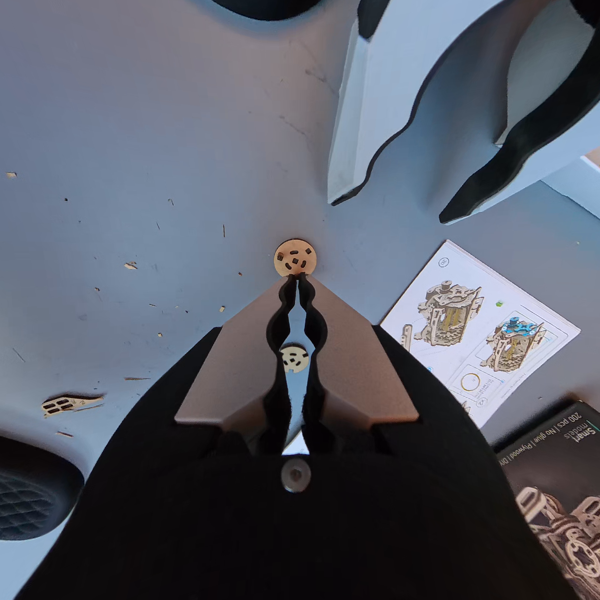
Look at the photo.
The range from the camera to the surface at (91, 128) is 0.121 m.
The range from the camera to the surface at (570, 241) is 0.160 m.
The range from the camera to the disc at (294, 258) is 0.152 m.
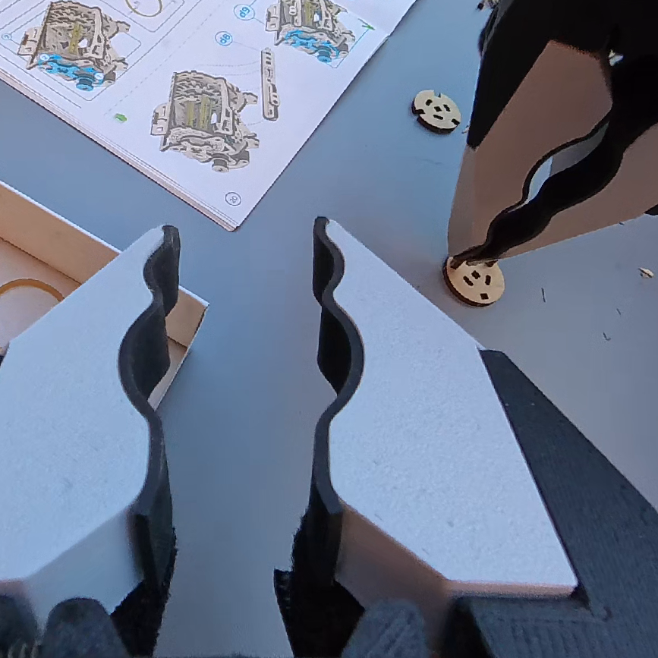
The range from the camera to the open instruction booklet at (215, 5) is 0.271 m.
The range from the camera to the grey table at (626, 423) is 0.258 m.
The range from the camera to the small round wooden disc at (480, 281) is 0.258 m.
